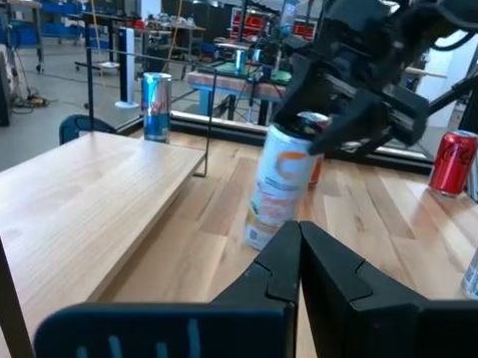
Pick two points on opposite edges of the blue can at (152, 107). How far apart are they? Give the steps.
Actual size: about 5.2 cm
Opposite edges: (142, 107), (169, 108)
Size in the image = sqrt((169 - 142)^2 + (108 - 107)^2) = 27 px
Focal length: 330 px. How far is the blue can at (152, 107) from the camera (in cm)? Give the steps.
Distance from the camera = focal length * actual size / size in the image = 330 * 5.2 / 27 = 63.6 cm
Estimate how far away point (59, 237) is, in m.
0.290
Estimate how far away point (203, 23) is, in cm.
400.2
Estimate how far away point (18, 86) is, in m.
3.521
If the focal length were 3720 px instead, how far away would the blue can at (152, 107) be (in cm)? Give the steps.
Distance from the camera = focal length * actual size / size in the image = 3720 * 5.2 / 27 = 716.4 cm
